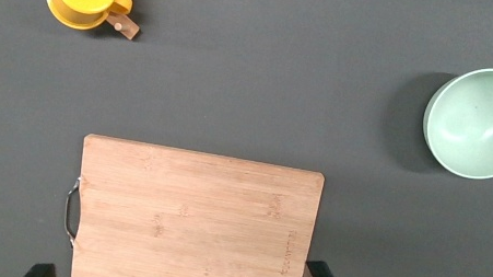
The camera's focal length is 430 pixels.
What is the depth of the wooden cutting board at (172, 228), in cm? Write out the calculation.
True size: about 32.5 cm
Edges: (81, 213), (307, 252)
Size in pixels = sqrt((307 - 81)^2 + (252 - 213)^2) = 229 px
Depth = focal length * true size / size in pixels = 430 * 32.5 / 229 = 61.0 cm
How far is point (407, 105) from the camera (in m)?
0.560
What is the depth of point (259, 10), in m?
0.549
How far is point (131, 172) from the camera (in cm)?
58.8
